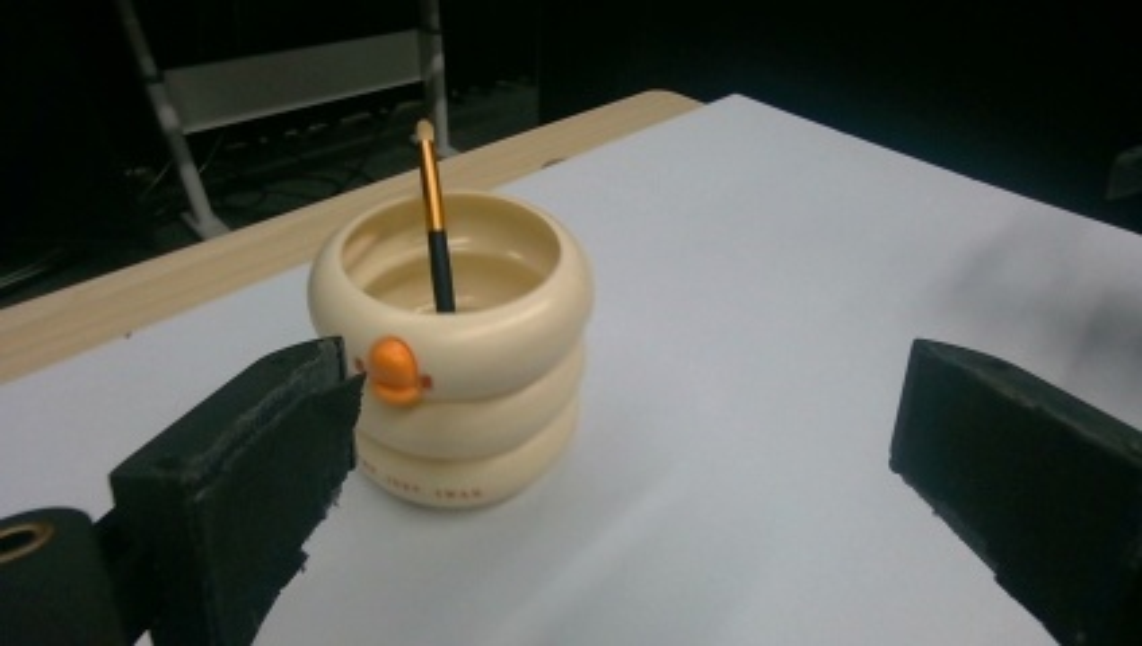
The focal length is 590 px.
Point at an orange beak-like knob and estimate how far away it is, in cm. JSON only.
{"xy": [394, 375], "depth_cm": 18.2}
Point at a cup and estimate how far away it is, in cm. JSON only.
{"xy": [469, 397], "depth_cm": 19.7}
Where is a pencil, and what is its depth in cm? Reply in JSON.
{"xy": [429, 178], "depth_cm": 23.9}
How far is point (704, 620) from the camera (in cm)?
22.0
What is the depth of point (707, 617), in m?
0.22
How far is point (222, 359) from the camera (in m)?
0.30
